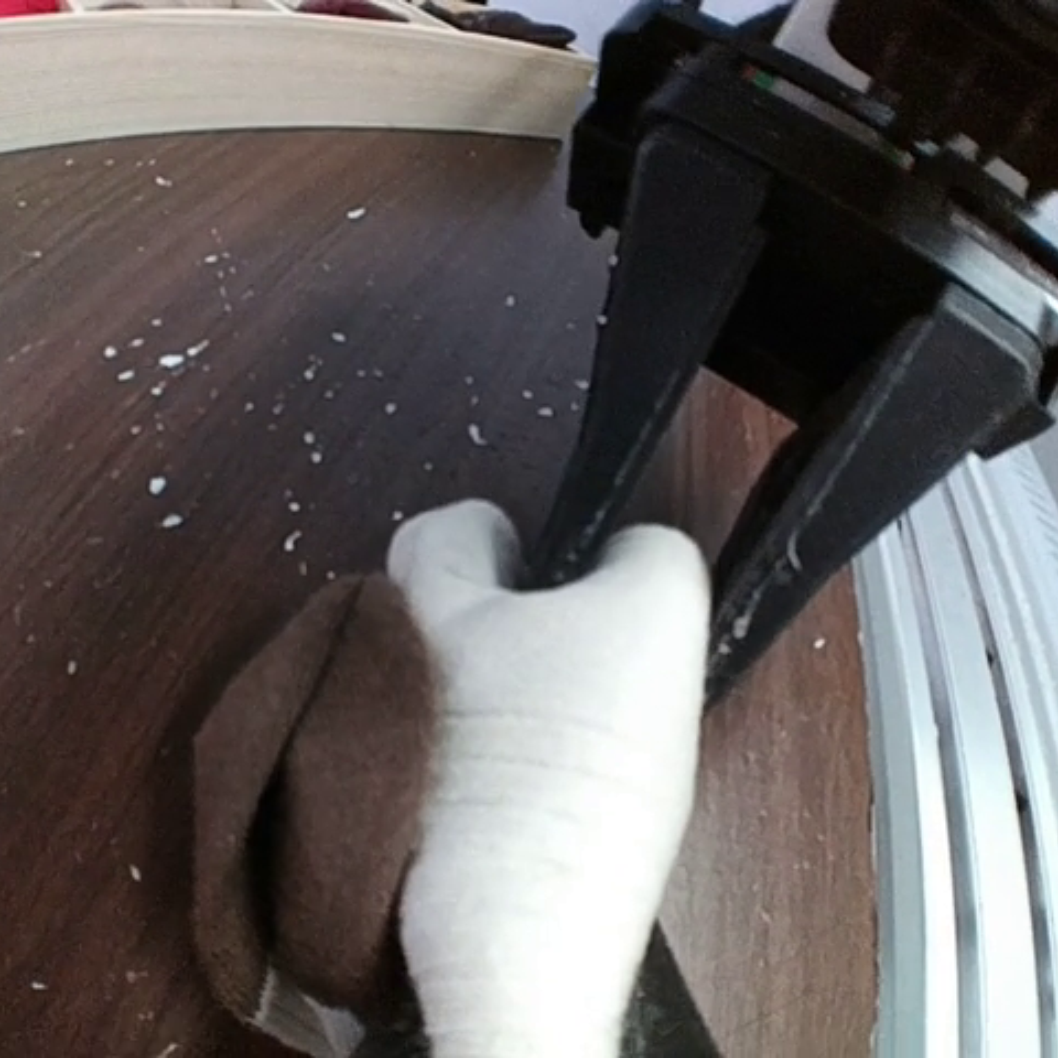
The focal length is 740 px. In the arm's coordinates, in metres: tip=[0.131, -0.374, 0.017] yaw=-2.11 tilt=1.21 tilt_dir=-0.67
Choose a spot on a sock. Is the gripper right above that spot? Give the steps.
Sock: pixel (565, 794)
Spot straight below the gripper: (535, 928)
Gap right in the picture ≈ -0.009 m (measured in the arm's xy plane; from this camera angle, the point appears right of the landing spot)
Gap up in the picture ≈ 0.007 m
Picture right, in the arm's axes = (cos(yaw), sin(yaw)) = (cos(-2.11), sin(-2.11)) = (-0.513, -0.858)
Picture up, in the arm's axes = (-sin(yaw), cos(yaw)) = (0.858, -0.513)
Move = gap right · picture right + gap up · picture up = -0.009 · (-0.513, -0.858) + 0.007 · (0.858, -0.513) = (0.011, 0.004) m
Goal = tip + move = (0.131, -0.374) + (0.011, 0.004) = (0.142, -0.370) m
Length of the move = √(0.011² + 0.004²) = 0.012 m
Lined up (within 0.02 m)? 0.012 < 0.02, so yes
